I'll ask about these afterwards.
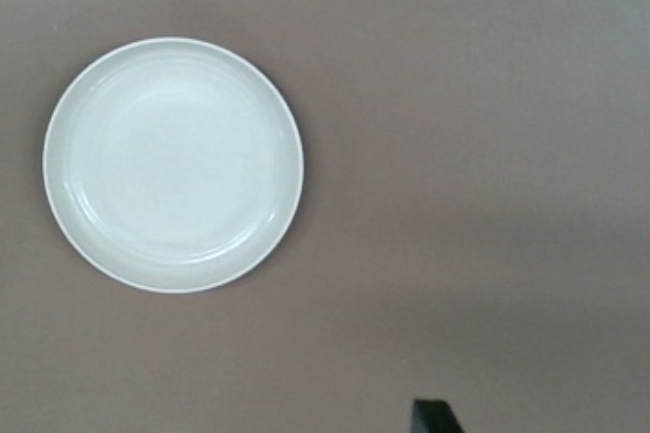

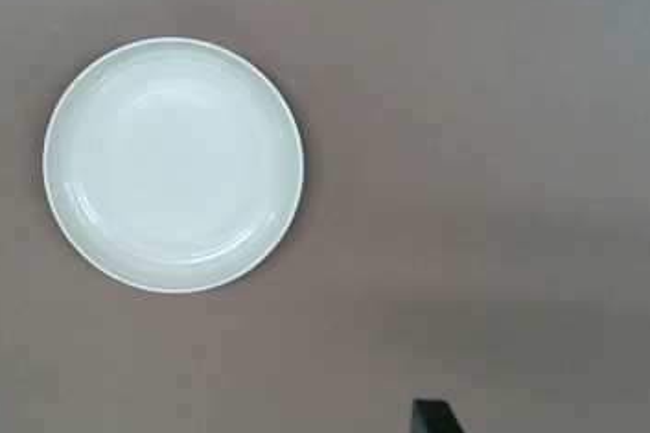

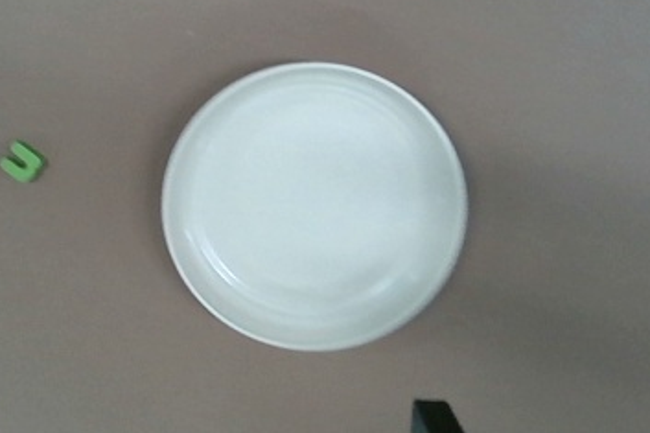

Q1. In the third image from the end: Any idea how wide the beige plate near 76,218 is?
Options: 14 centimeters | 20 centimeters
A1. 20 centimeters

